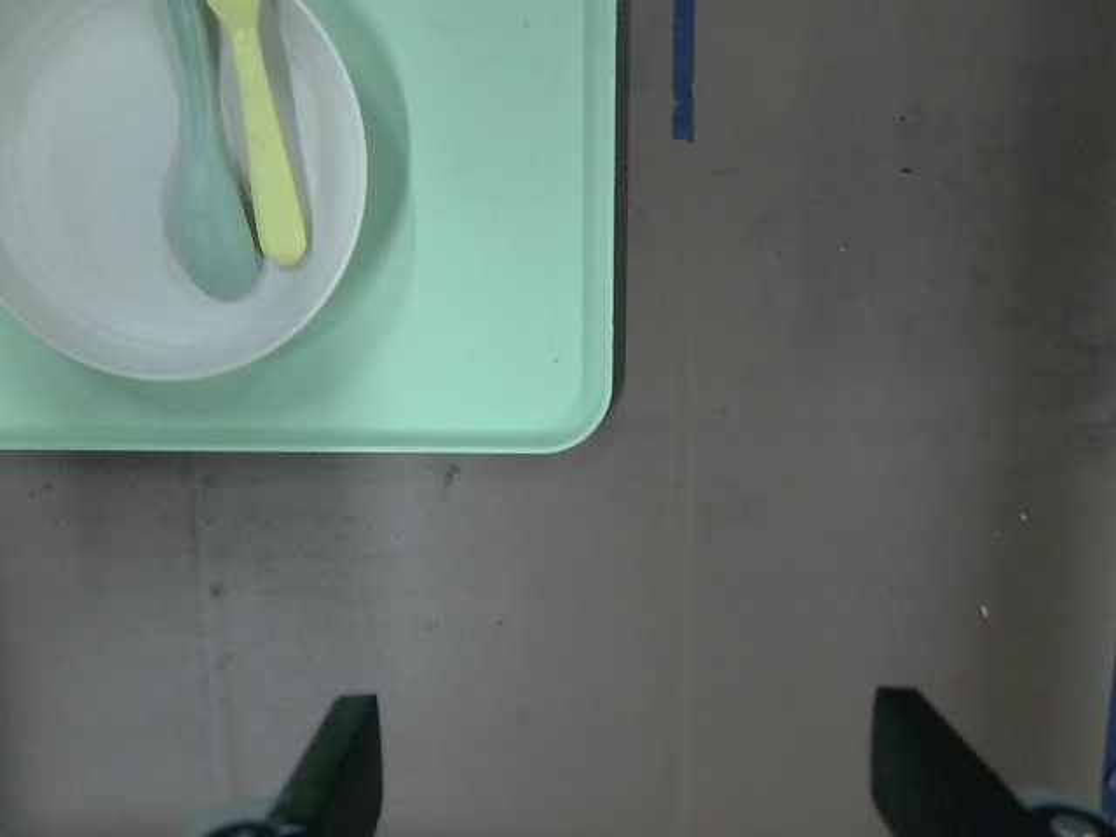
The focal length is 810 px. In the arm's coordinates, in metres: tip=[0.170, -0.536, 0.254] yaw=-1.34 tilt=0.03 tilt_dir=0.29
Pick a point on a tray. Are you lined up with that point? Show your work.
Tray: at (462, 335)
Where the gripper would land: (590, 495)
Offset right in the image: about -0.062 m
Offset up in the image: about 0.082 m
Image right, in the arm's axes = (cos(yaw), sin(yaw)) = (cos(-1.34), sin(-1.34)) = (0.229, -0.973)
Image up, in the arm's axes = (-sin(yaw), cos(yaw)) = (0.973, 0.229)
Move = offset right * image right + offset up * image up = -0.062 * (0.229, -0.973) + 0.082 * (0.973, 0.229) = (0.066, 0.079) m
Target = tip + move = (0.170, -0.536) + (0.066, 0.079) = (0.236, -0.457) m
Length of the move = sqrt(0.066^2 + 0.079^2) = 0.103 m
Lined up (within 0.02 m)? 0.103 >= 0.02, so no
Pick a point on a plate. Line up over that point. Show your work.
Plate: at (95, 279)
Where the gripper would land: (590, 495)
Offset right in the image: about -0.241 m
Offset up in the image: about 0.114 m
Image right, in the arm's axes = (cos(yaw), sin(yaw)) = (cos(-1.34), sin(-1.34)) = (0.229, -0.973)
Image up, in the arm's axes = (-sin(yaw), cos(yaw)) = (0.973, 0.229)
Move = offset right * image right + offset up * image up = -0.241 * (0.229, -0.973) + 0.114 * (0.973, 0.229) = (0.056, 0.261) m
Target = tip + move = (0.170, -0.536) + (0.056, 0.261) = (0.226, -0.275) m
Length of the move = sqrt(0.056^2 + 0.261^2) = 0.267 m
Already lined up (within 0.02 m)? 0.267 >= 0.02, so no
